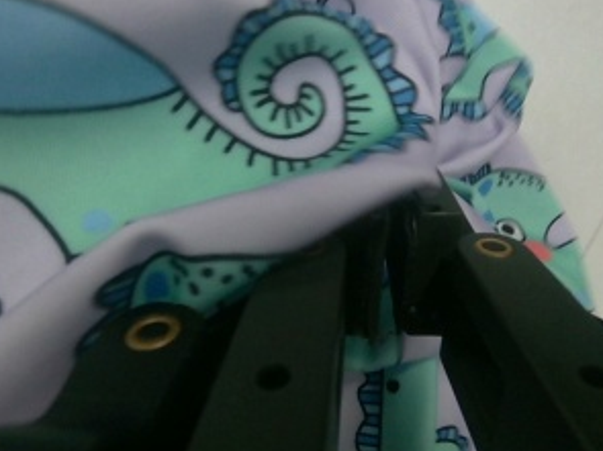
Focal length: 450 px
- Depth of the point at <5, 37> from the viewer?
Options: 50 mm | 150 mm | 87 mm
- 87 mm
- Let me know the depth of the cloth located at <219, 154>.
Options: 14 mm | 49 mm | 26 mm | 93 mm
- 93 mm
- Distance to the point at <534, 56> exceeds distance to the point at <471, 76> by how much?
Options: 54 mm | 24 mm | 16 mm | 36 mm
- 54 mm
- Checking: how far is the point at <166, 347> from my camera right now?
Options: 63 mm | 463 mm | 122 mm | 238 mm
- 63 mm
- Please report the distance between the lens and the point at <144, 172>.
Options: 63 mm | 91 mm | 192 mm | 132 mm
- 91 mm
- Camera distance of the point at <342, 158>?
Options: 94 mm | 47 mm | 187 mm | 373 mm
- 94 mm
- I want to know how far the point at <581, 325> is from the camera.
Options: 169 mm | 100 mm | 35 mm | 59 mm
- 59 mm
